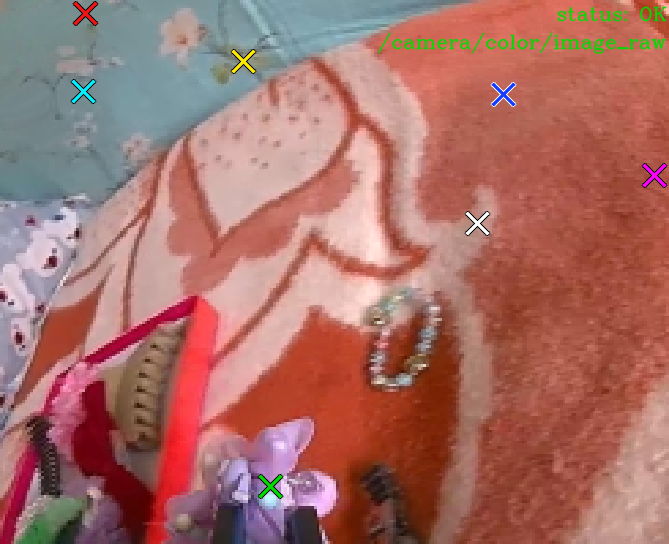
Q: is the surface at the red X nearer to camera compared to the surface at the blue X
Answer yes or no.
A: No.
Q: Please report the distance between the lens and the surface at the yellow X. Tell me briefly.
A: Depth: 51.5 centimeters.
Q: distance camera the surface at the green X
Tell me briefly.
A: I'd estimate 11.2 centimeters.
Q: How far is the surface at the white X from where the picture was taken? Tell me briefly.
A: Its depth is about 31.9 centimeters.
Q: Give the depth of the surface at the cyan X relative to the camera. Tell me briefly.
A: 54.5 centimeters from the camera.
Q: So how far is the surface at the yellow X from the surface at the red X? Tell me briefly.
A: Just about 19.9 centimeters.
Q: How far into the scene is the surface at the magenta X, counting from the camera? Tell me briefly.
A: Estimated at 23.9 centimeters.
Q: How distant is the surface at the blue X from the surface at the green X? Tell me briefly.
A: Just about 36.0 centimeters.
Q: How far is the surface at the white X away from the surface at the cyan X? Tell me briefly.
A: Around 50.4 centimeters, point to point.
